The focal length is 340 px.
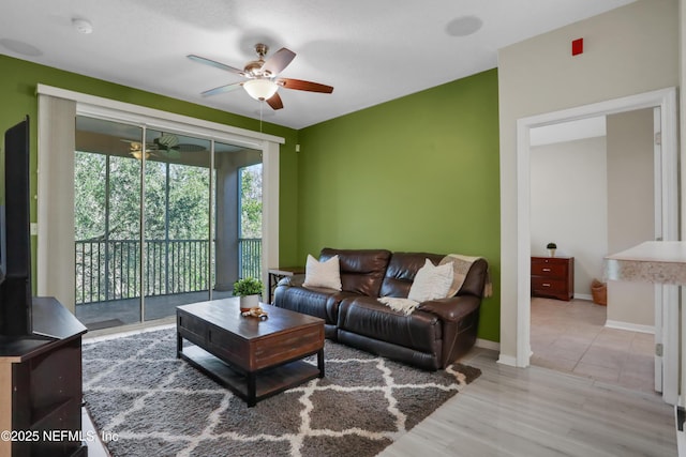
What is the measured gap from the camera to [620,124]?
13.5 feet

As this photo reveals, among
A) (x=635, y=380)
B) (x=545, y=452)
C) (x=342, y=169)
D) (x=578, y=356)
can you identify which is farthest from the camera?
(x=342, y=169)

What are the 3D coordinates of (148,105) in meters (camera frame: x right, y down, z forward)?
(-2.29, -1.45, 4.02)

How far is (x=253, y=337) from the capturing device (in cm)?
223

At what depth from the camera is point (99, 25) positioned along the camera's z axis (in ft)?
8.83

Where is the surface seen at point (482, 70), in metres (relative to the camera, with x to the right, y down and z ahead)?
(1.41, -1.60, 3.45)

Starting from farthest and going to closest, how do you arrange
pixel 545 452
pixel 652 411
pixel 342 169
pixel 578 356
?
pixel 342 169, pixel 578 356, pixel 652 411, pixel 545 452

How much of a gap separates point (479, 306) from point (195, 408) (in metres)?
2.59

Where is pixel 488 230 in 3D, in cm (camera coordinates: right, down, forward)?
(147, 2, 346)

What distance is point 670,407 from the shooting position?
224 cm

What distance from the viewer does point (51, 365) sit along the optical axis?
1.54m

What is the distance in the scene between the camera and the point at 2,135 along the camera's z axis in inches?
125

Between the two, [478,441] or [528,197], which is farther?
[528,197]

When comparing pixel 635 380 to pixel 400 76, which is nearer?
pixel 635 380

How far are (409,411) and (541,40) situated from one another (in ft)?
10.0

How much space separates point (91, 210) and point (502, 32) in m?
4.44

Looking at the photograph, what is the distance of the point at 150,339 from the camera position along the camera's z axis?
139 inches

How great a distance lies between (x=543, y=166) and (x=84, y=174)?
692 centimetres

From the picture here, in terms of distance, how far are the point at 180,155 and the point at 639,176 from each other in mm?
5547

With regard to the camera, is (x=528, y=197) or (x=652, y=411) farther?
(x=528, y=197)

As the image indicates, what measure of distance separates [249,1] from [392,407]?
2.94 meters

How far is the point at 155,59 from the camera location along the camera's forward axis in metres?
3.24

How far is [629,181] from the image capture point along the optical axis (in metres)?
4.00
